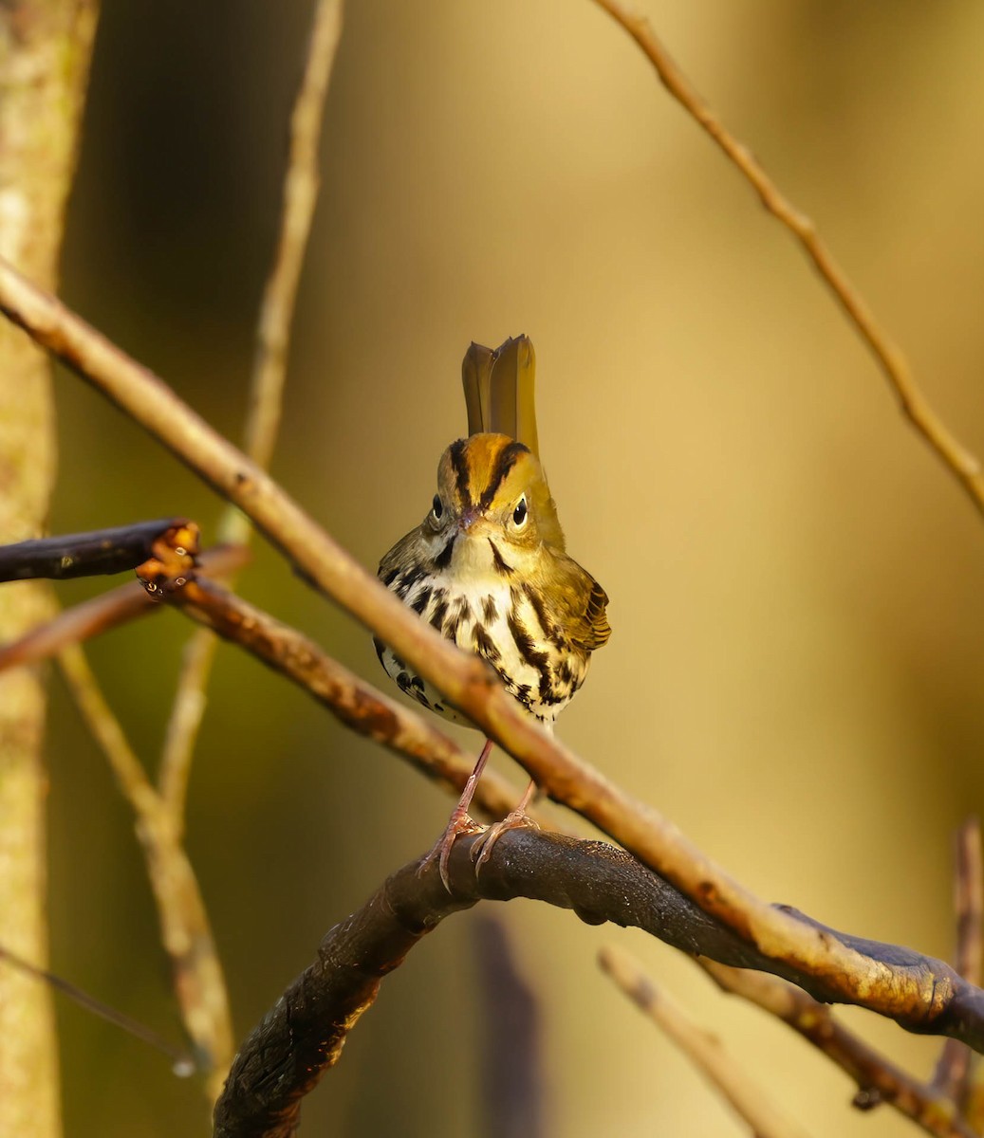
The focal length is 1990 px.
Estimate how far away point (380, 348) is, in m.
0.700
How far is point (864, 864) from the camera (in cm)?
68.8
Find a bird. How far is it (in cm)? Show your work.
Location: (496, 573)
Edge pixels: (478, 869), (496, 349)
Span in pixels = sqrt((496 - 478)^2 + (869 - 349)^2) = 520 px
Real span: about 12.5 cm
Distance = focal length * real span / span in pixels = 1990 * 12.5 / 520 = 47.8 cm
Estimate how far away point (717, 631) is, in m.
0.670
